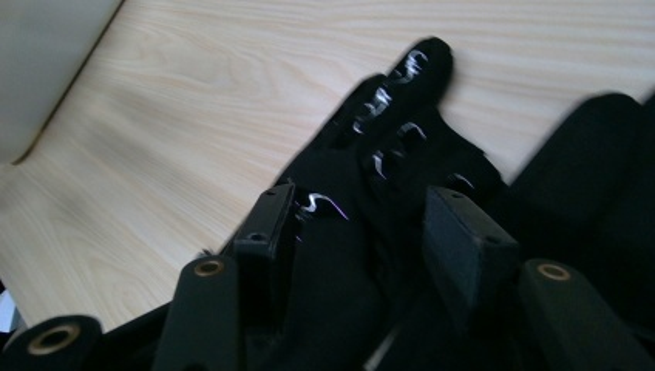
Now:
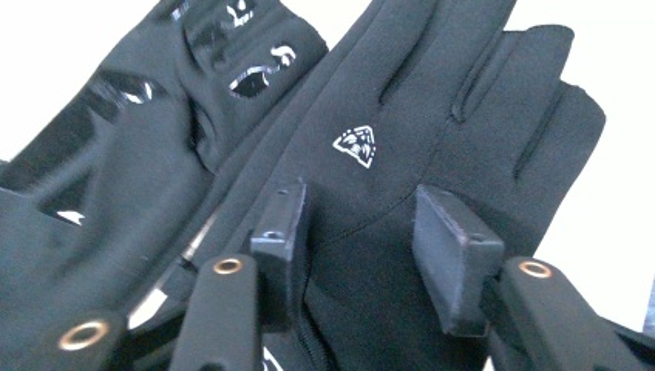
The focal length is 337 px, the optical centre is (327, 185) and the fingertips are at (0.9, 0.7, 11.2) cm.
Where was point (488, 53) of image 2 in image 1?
out of view
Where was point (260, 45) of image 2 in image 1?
[434, 175]
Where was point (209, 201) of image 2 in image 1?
[386, 325]
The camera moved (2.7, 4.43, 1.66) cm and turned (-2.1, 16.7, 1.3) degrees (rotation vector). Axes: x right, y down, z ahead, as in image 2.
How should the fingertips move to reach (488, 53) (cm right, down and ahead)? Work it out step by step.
Same point in image 1: out of view, so can't triangulate
Depth: about 10.2 cm
Right of the camera = (x - centre x) * depth / focal length = (488 - 327) * 10.2 / 337 = 4.9 cm
Down from the camera = (y - centre y) * depth / focal length = (53 - 185) * 10.2 / 337 = -4.0 cm
Offset = (right, down, depth) - fingertips = (4.9, -4.0, 10.2) - (0.9, 0.7, 11.2) = (4.0, -4.7, -1.0) cm
Is that point where the fingertips would close? no
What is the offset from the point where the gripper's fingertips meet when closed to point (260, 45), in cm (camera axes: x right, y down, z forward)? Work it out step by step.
Same point in image 1: (434, 175)
Lens distortion: small
Without the rotation = (434, 175) rotated by (2.1, -16.7, -1.3) degrees = (332, 162)
Parallax in y = 162 - 45 = 117 px
Pixels from centre = 162 - 185 = -23 px
Depth = (focal length * move down - pixels from centre * move ahead) / parallax = (337 * 4.43 - (-23) * 1.66) / 117 = (1492.91 - (-38.18)) / 117 = 1531.09 / 117 = 13.1 cm
Right of the camera = (x - centre x) * depth / focal length = (260 - 327) * 13.1 / 337 = -2.6 cm
Down from the camera = (y - centre y) * depth / focal length = (45 - 185) * 13.1 / 337 = -5.4 cm
Offset = (right, down, depth) - fingertips = (-2.6, -5.4, 13.1) - (0.9, 0.7, 11.2) = (-3.5, -6.1, 1.9) cm
Is that point where the fingertips would close? no
